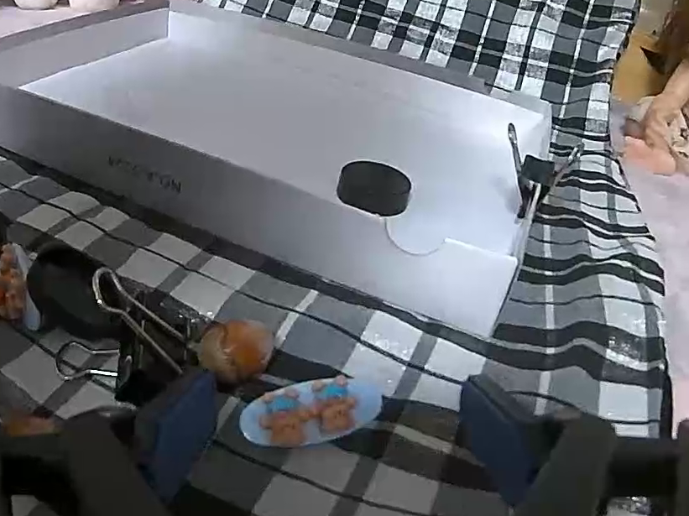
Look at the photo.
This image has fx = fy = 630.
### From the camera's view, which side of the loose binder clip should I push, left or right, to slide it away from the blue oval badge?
Right

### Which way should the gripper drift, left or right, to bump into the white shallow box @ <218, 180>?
Left

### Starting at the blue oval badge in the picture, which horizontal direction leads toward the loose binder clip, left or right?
Left

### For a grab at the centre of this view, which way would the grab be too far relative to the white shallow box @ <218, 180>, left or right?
Right

